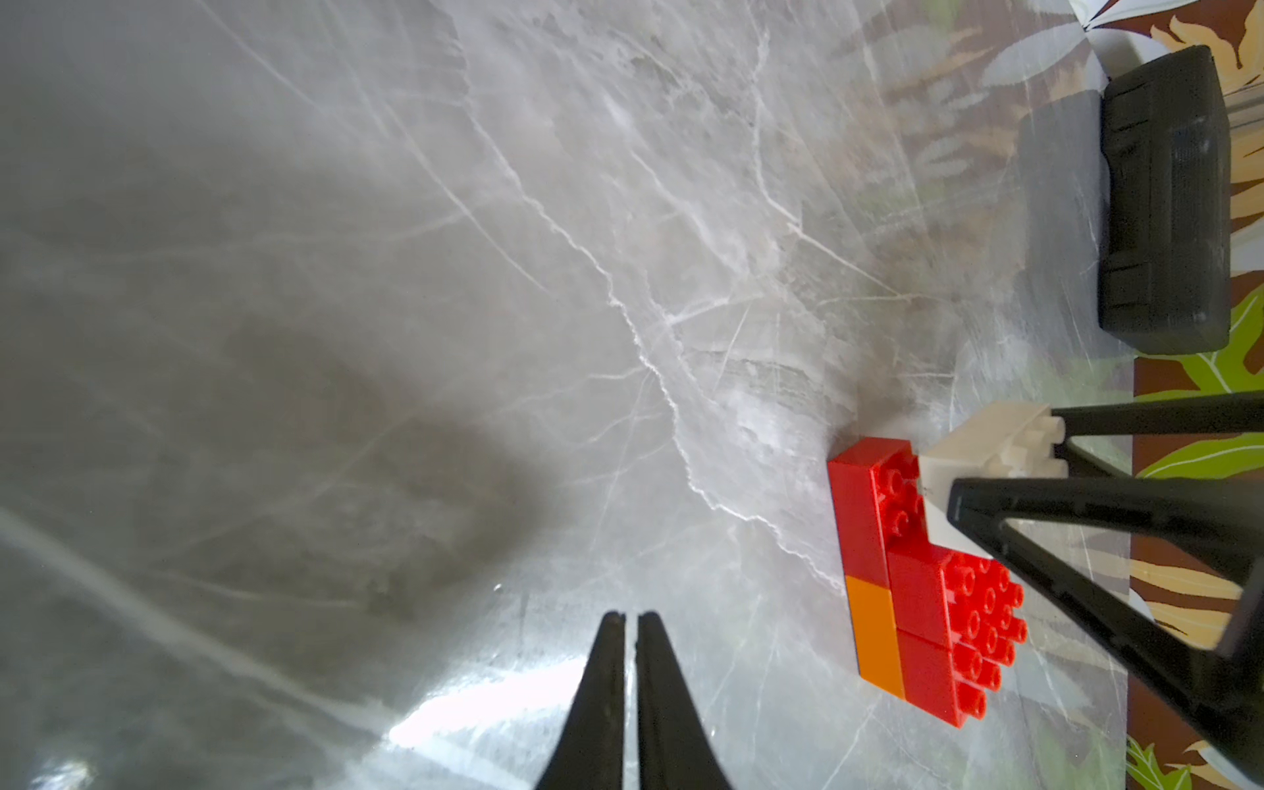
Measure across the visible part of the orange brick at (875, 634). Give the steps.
True span ≈ 4.8 cm
Edge pixels: (867, 582), (884, 689)
Apparent span = √((884 - 867)² + (689 - 582)²) = 108 px
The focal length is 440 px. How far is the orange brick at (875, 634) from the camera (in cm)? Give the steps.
Depth = focal length · true span / apparent span = 440 · 4.8 / 108 = 19.6 cm
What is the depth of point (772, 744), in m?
0.17
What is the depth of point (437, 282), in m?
0.10
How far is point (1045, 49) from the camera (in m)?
0.34
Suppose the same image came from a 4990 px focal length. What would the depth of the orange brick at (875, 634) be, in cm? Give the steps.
Depth = focal length · true span / apparent span = 4990 · 4.8 / 108 = 221.8 cm
